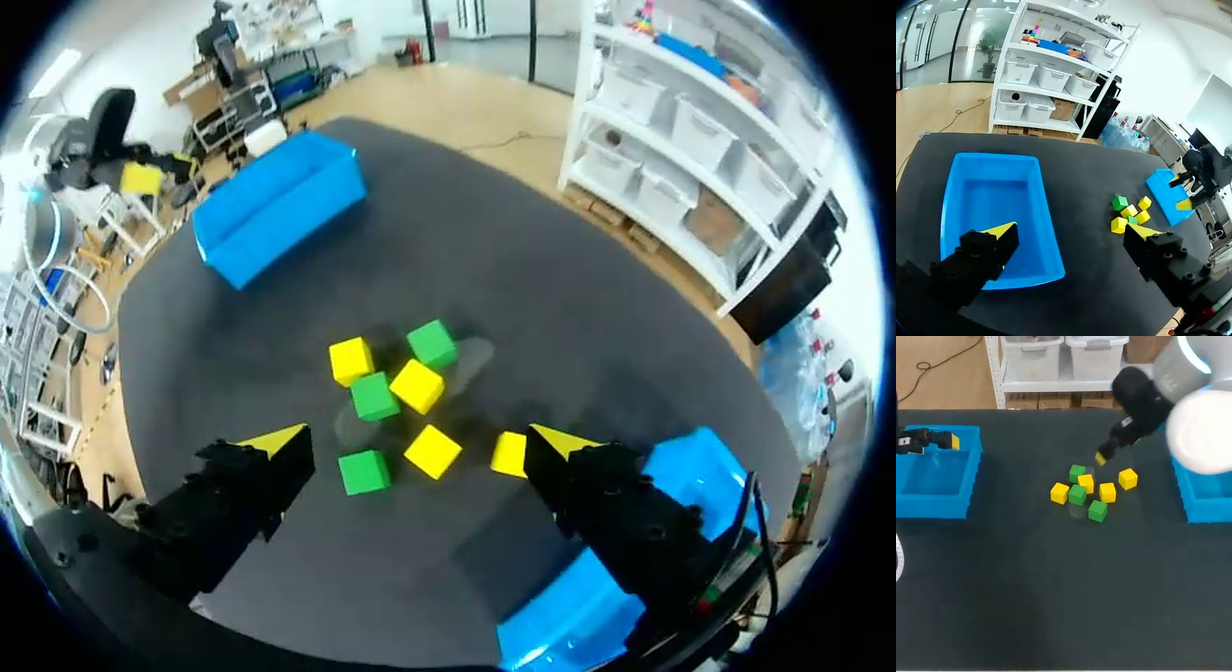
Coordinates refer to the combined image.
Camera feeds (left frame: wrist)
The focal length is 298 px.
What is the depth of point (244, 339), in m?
0.295
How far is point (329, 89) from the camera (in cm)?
267.5
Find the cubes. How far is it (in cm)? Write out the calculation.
Position in the image: (417, 385)
Edges: (399, 371), (435, 399)
Size in the image = sqrt((435 - 399)**2 + (399 - 371)**2) = 46 px
True size ~ 3.6 cm
Depth = focal length * true size / size in the image = 298 * 3.6 / 46 = 23.3 cm
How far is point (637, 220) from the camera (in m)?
1.088
